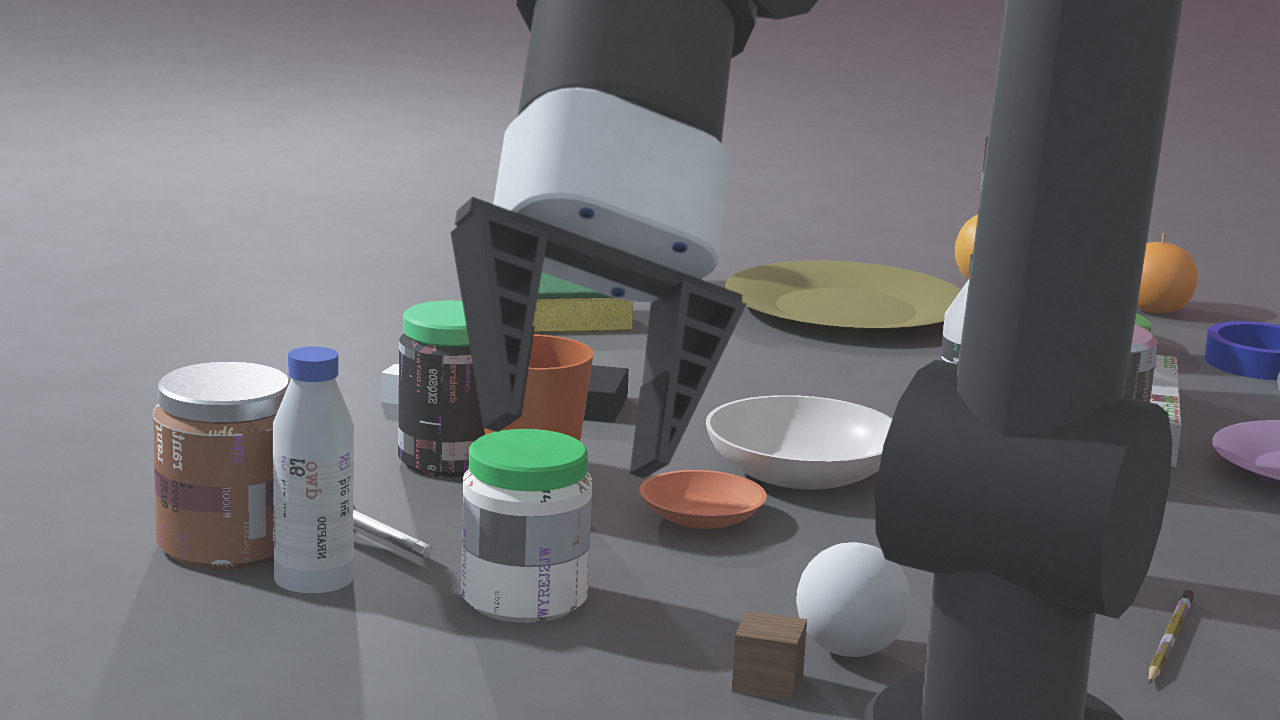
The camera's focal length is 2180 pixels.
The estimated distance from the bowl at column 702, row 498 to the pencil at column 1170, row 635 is 0.34 meters.
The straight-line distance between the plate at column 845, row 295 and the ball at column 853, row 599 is 0.80 meters.
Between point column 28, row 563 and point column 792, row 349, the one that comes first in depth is point column 28, row 563.
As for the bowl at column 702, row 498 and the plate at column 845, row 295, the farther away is the plate.
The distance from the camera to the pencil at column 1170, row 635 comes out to 1.32 meters.
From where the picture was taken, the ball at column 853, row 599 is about 1.25 meters away.
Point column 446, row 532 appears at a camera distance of 1.44 meters.
